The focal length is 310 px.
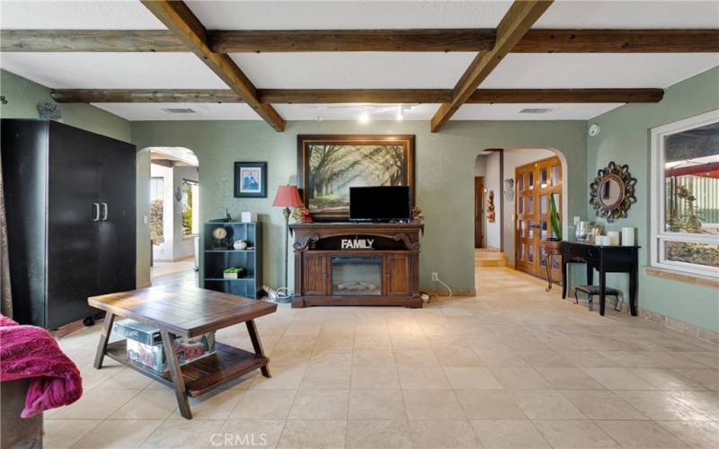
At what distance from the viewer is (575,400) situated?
203 centimetres

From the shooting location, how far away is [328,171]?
4.61m

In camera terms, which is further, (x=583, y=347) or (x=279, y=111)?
(x=279, y=111)

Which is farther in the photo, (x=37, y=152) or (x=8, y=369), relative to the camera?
(x=37, y=152)

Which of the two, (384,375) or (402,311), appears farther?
(402,311)

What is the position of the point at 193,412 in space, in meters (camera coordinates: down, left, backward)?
(1.16, 1.02, -1.91)

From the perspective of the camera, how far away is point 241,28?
7.95ft

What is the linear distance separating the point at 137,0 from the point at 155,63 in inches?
38.2

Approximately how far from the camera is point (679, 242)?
340cm

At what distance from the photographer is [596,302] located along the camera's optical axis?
14.1 ft

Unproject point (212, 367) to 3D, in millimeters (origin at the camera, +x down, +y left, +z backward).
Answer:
(1016, 1041, -2191)

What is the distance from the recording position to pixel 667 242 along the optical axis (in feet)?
11.6

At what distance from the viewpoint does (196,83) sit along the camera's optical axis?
343cm

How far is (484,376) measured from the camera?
232 cm

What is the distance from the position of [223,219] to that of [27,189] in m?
2.06

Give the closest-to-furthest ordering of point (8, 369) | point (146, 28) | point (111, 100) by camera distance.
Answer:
1. point (8, 369)
2. point (146, 28)
3. point (111, 100)

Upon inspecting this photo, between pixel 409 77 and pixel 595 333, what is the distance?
10.8ft

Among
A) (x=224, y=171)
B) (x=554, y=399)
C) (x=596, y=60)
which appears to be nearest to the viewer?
(x=554, y=399)

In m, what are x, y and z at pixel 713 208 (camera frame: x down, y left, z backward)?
(-0.16, -3.50, -3.06)

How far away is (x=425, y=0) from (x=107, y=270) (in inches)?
164

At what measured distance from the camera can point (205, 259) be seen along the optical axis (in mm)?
4520

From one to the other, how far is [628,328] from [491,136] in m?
2.94

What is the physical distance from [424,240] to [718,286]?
298 cm
